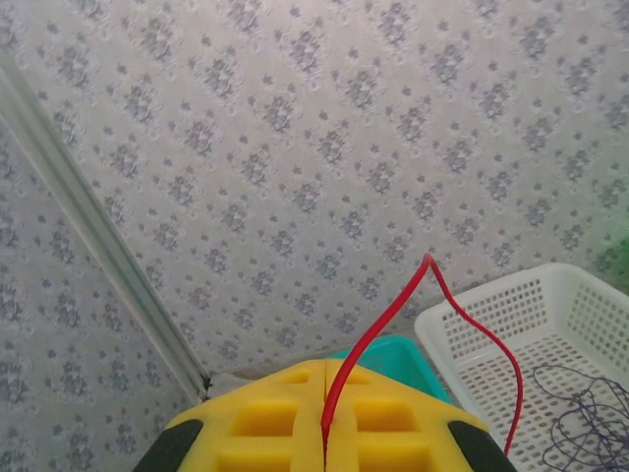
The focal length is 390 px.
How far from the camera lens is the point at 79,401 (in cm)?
48.1

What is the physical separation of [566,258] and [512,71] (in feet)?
1.116

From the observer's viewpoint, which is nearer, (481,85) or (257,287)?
(481,85)

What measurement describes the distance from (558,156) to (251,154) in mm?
454

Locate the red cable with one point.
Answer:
[393,305]

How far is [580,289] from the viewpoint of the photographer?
557 mm

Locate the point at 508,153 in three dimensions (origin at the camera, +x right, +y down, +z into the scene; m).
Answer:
(0.278, -0.122, 0.563)

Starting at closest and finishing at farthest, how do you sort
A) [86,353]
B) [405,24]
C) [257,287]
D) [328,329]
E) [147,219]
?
[405,24], [86,353], [147,219], [257,287], [328,329]

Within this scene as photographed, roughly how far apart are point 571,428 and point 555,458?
0.155ft

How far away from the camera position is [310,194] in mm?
584

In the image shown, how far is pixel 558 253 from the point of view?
2.137 ft

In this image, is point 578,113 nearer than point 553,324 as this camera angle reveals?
Yes

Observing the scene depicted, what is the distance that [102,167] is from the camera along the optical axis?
552 millimetres

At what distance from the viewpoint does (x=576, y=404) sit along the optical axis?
497mm

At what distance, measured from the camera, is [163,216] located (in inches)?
23.35

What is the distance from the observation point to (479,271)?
2.178 ft

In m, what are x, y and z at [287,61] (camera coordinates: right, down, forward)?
(-0.041, -0.225, 0.494)

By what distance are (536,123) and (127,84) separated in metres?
0.562
